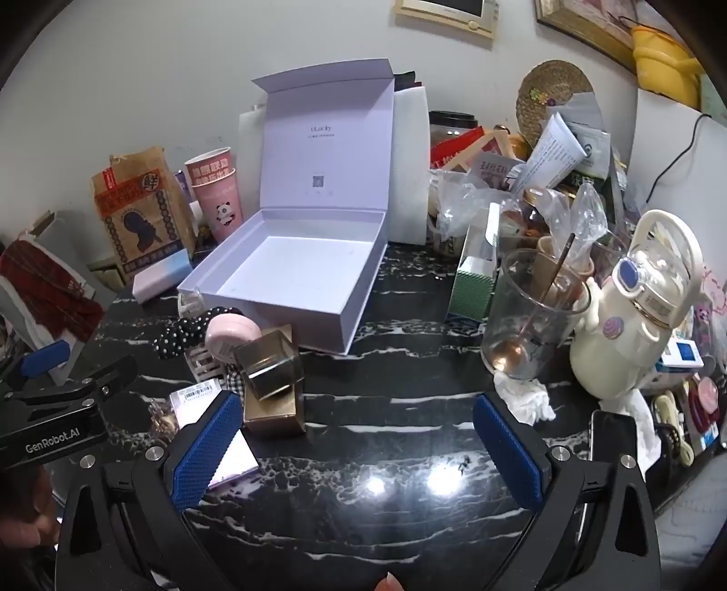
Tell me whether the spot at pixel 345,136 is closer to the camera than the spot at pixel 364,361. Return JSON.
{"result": false}

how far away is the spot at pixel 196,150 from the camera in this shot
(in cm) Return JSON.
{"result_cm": 57.3}

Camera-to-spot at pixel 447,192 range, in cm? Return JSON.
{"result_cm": 31.4}

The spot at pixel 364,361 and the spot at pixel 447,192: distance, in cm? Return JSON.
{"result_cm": 22.6}

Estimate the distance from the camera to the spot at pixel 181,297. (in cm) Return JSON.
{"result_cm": 24.4}

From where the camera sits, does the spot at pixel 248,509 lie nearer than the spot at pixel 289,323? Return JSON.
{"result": true}

